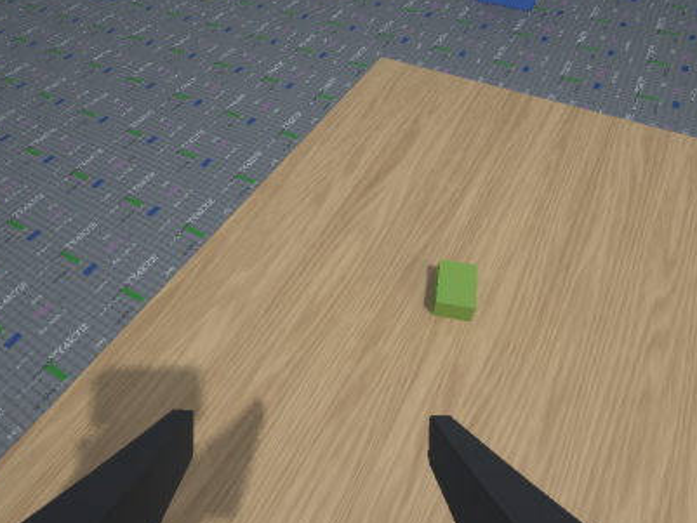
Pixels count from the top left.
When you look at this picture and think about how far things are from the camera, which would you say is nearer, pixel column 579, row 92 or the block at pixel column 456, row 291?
The block at pixel column 456, row 291.
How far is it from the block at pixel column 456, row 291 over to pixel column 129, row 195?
1266 mm.
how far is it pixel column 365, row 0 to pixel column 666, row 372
2212 mm.
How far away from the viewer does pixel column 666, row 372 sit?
401 mm.
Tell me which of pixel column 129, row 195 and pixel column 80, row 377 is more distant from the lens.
Pixel column 129, row 195.
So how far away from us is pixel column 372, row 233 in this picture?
489 mm.
